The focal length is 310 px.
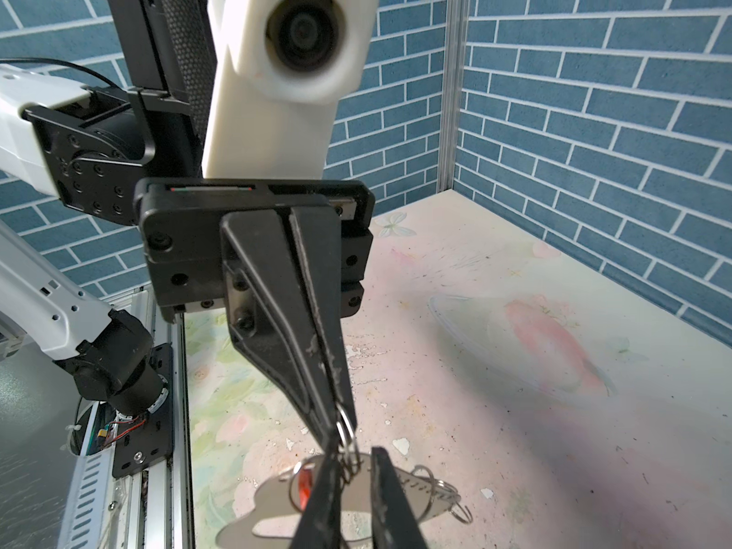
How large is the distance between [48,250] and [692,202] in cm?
104.8

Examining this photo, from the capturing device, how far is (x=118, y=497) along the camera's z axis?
0.353 metres

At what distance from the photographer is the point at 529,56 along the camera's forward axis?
1.949 feet

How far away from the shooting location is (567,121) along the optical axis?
22.41 inches

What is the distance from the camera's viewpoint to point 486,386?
42.7 centimetres

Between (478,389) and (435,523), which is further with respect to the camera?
(478,389)

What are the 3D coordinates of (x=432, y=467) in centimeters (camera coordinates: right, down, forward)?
(7.6, 21.1, 35.7)

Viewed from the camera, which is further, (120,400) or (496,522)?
(120,400)

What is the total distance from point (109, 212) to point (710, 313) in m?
0.721

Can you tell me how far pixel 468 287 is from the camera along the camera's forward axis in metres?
0.575

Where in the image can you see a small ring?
(347, 430)

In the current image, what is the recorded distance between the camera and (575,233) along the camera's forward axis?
622mm

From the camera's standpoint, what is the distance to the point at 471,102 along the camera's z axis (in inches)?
29.34

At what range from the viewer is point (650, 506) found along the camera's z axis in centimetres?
31.7

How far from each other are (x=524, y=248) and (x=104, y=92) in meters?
0.663

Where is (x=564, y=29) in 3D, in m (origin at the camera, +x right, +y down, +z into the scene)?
(0.318, -0.370, 0.531)

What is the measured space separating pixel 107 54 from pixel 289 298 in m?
0.617

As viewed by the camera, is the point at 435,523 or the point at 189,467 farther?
the point at 189,467
